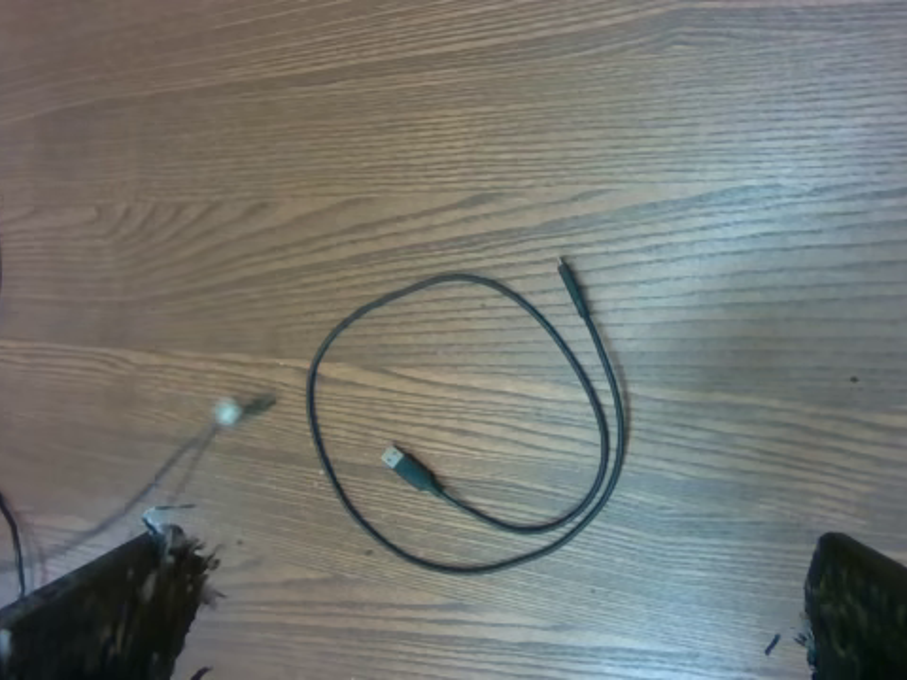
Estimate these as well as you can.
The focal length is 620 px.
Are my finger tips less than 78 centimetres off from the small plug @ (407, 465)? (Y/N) Y
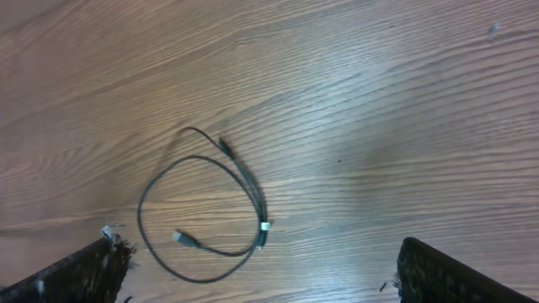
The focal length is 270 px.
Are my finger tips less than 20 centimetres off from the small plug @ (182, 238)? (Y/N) N
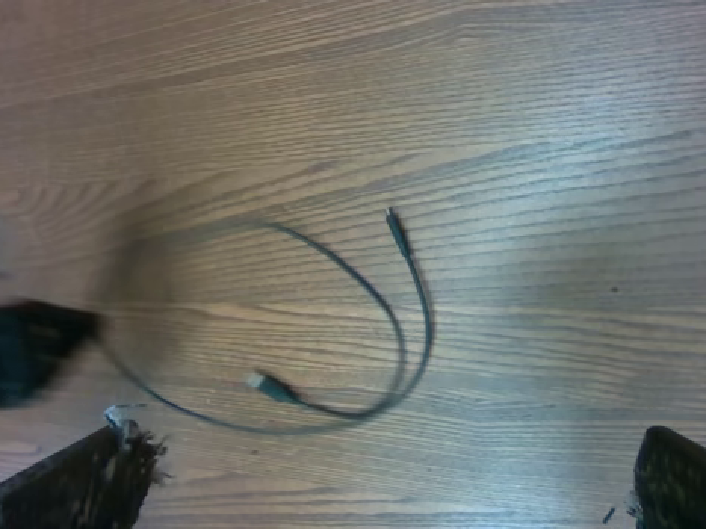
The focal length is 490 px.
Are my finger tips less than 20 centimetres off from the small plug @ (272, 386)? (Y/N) N
